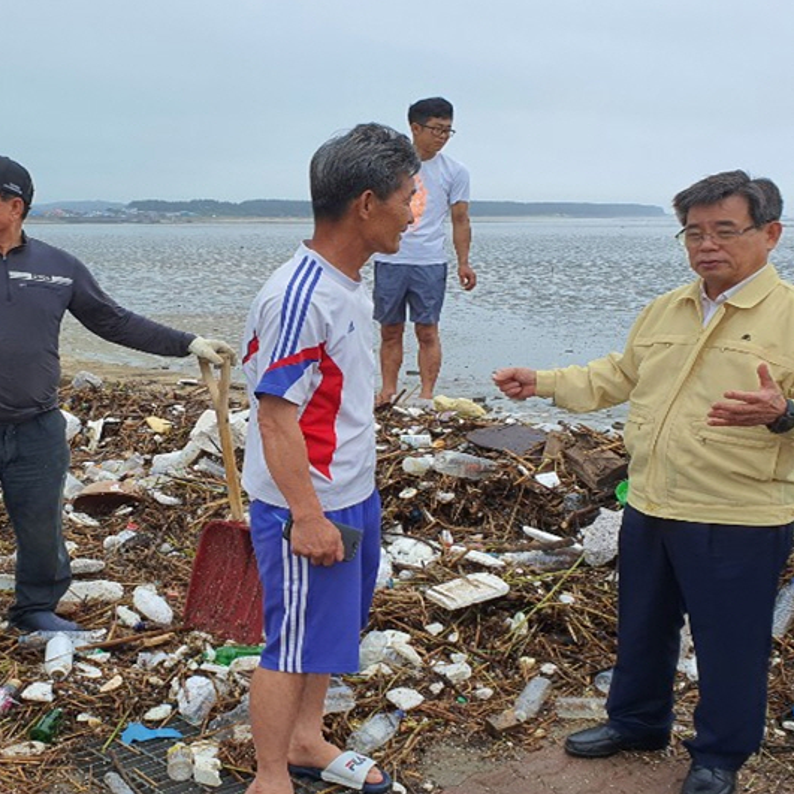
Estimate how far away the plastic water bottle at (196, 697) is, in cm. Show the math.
Endpoints: (196, 675), (196, 726)
True size ~ 19.0 cm
Size in the image = 726 - 675 = 51 px
Focal length ~ 1160 px
Distance = focal length * true size / size in the image = 1160 * 19.0 / 51 = 432.2 cm
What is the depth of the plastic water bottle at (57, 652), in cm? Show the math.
Endpoints: (59, 632), (59, 676)
True size ~ 17.4 cm
Size in the image = 676 - 632 = 44 px
Distance = focal length * true size / size in the image = 1160 * 17.4 / 44 = 458.7 cm
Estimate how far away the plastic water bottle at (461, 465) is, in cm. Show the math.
Endpoints: (434, 460), (494, 472)
True size ~ 34.3 cm
Size in the image = sqrt((494 - 434)**2 + (472 - 460)**2) = 61 px
Distance = focal length * true size / size in the image = 1160 * 34.3 / 61 = 652.3 cm
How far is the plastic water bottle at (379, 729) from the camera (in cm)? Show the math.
Endpoints: (351, 750), (401, 711)
True size ~ 22.6 cm
Size in the image = sqrt((401 - 351)**2 + (750 - 711)**2) = 63 px
Distance = focal length * true size / size in the image = 1160 * 22.6 / 63 = 416.1 cm
